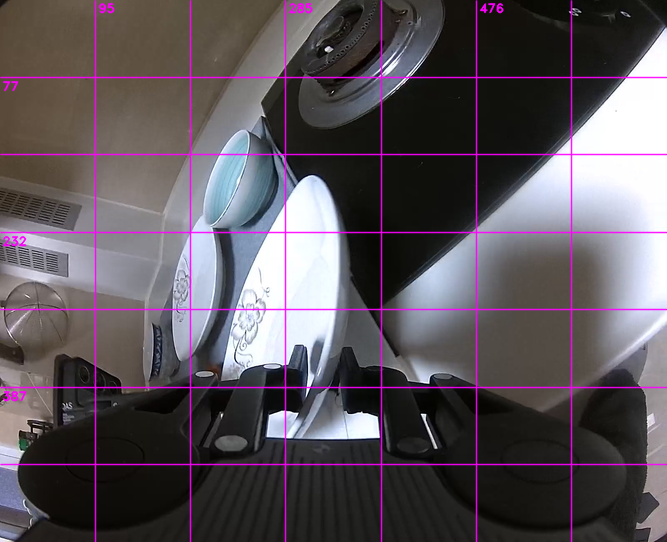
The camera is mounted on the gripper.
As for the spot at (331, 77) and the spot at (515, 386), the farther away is the spot at (331, 77).
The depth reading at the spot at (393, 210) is 20.0 centimeters.
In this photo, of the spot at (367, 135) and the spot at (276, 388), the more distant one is the spot at (367, 135).
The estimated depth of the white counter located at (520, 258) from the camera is 13.6 centimeters.
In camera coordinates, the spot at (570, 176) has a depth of 11.3 centimeters.
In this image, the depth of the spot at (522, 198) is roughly 13.6 centimeters.
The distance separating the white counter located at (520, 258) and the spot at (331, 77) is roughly 23.4 centimeters.
